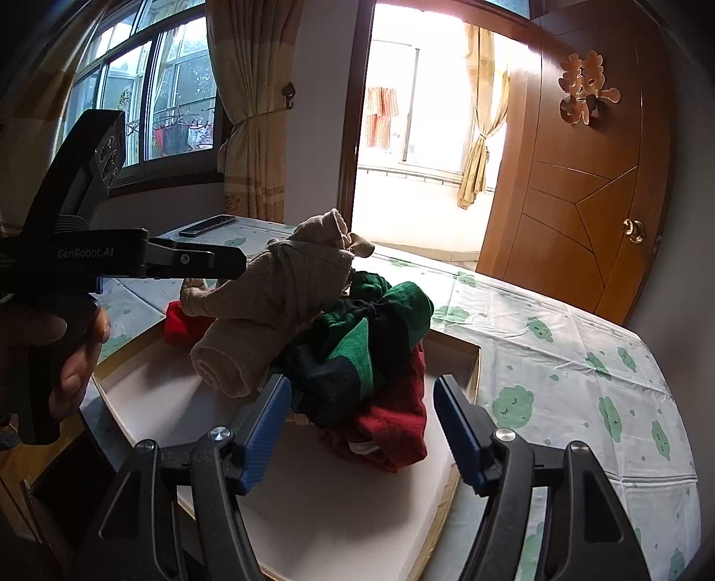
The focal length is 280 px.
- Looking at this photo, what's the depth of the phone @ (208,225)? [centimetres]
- 62.6 cm.
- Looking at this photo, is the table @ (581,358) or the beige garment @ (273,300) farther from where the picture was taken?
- The table.
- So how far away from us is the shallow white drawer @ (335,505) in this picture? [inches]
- 6.0 in.
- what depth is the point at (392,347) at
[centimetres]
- 19.5 cm.
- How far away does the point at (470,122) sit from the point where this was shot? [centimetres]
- 192.9 cm.
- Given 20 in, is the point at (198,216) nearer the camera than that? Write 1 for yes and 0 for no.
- 0
